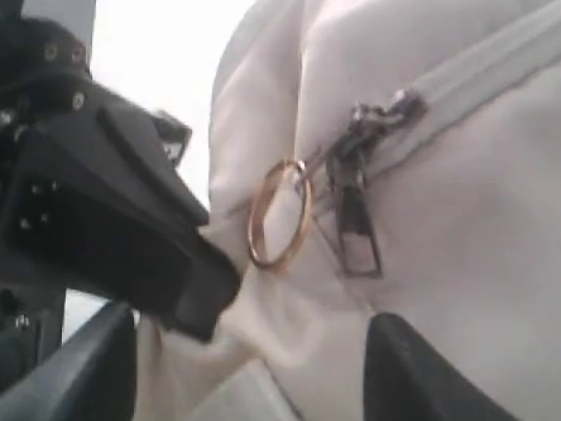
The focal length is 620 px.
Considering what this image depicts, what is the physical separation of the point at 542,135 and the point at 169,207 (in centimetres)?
10.3

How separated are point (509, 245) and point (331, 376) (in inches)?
2.03

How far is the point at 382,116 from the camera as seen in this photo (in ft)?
0.507

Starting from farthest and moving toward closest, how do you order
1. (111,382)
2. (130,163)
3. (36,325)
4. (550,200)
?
(36,325) > (130,163) > (550,200) > (111,382)

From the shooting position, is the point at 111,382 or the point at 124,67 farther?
the point at 124,67

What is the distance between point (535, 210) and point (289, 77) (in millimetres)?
80

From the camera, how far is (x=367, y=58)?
165mm

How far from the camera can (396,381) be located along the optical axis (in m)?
0.099

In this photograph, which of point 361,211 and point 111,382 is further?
point 361,211

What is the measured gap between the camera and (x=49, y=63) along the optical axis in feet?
0.622

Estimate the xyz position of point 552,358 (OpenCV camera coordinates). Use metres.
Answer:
(0.059, 0.032, 0.140)

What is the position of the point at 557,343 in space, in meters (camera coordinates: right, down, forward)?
(0.060, 0.029, 0.141)

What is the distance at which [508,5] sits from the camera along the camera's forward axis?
0.173 m

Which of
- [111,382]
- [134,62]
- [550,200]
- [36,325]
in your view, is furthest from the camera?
[134,62]

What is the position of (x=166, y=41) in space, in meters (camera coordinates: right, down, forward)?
(-0.126, -0.187, 0.678)

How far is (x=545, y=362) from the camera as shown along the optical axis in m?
0.140

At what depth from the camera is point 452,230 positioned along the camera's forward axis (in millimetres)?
153

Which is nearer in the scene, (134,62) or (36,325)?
(36,325)

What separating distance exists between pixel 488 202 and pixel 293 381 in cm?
6.3

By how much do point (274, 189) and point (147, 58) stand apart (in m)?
0.546

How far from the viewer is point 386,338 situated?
0.345 ft

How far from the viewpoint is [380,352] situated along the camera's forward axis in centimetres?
10.7
